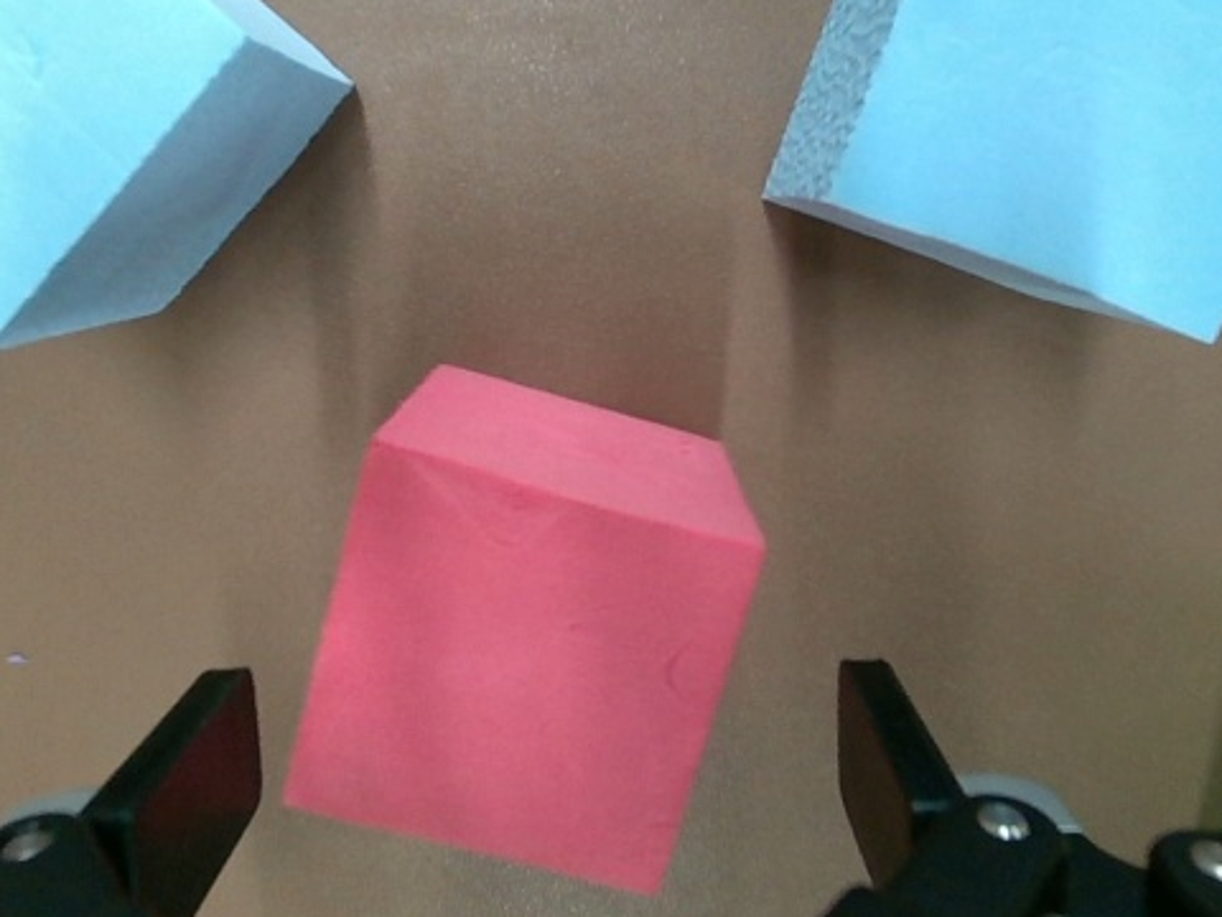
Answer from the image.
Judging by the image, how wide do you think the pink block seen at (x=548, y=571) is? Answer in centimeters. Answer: 5.7 centimetres
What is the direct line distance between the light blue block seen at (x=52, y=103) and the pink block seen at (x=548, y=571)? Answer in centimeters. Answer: 9.5 centimetres
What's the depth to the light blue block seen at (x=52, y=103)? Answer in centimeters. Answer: 13.4 centimetres
